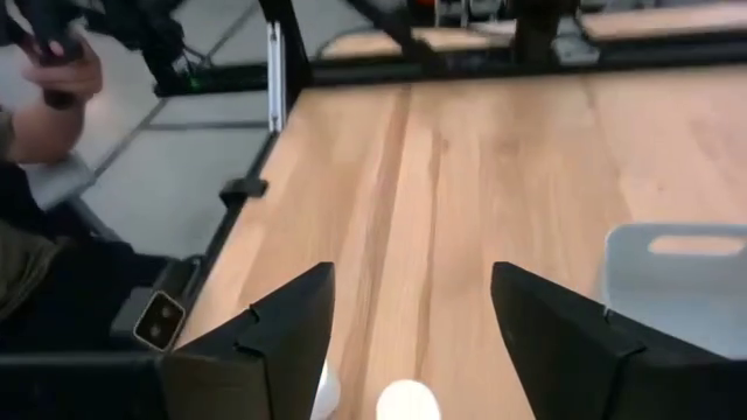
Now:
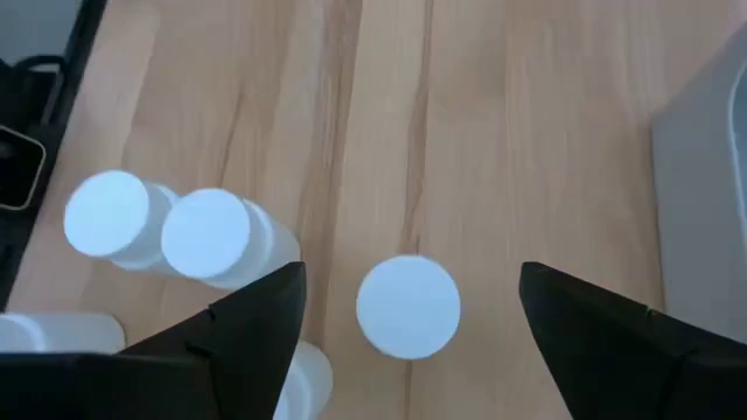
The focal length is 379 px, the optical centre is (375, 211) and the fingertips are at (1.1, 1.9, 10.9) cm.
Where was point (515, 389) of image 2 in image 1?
out of view
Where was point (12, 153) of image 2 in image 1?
[169, 313]
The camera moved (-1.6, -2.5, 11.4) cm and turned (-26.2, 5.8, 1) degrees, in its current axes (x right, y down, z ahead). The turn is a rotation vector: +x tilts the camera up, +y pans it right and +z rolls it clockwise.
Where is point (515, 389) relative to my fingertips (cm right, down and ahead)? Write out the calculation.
Match in image 1: out of view, so can't triangulate
Depth: about 18.4 cm
Right of the camera = (x - centre x) * depth / focal length = (515 - 375) * 18.4 / 379 = 6.8 cm
Down from the camera = (y - centre y) * depth / focal length = (389 - 211) * 18.4 / 379 = 8.6 cm
From the fingertips = (right, down, depth) - fingertips = (6.8, 8.6, 18.4) - (1.1, 1.9, 10.9) = (5.7, 6.7, 7.5) cm
Between the fingers? no
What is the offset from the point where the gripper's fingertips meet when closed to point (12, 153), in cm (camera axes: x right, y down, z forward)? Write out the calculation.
Match in image 1: (169, 313)
Lens distortion: small
Corrected for the turn = (169, 313) rotated by (26.2, -5.8, -1) degrees = (121, 141)
Parallax in x = 121 - 12 = 109 px
Pixels from centre = 121 - 375 = -254 px
Depth = (focal length * move right - pixels from centre * move ahead) / parallax = (379 * (-1.6) - (-254) * 11.4) / 109 = (-606.4 - (-2895.6)) / 109 = 2289.2 / 109 = 21.0 cm
Right of the camera: about -20.4 cm
Down from the camera: about -3.3 cm
From the fingertips = (right, down, depth) - fingertips = (-20.4, -3.3, 21.0) - (1.1, 1.9, 10.9) = (-21.5, -5.2, 10.1) cm
Between the fingers? no
